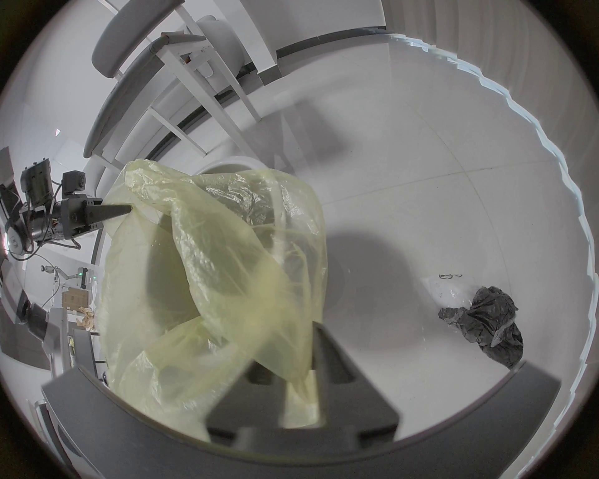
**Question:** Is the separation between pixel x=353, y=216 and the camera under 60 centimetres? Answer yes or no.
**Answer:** Yes.

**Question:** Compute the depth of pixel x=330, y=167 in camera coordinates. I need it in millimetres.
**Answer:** 405

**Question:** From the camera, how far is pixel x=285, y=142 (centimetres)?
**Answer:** 50.2

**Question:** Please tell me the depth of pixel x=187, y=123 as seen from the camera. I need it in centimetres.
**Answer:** 109.2

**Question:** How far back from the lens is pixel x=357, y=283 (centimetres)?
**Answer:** 30.0

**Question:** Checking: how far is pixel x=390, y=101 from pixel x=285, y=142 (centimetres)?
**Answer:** 40.6

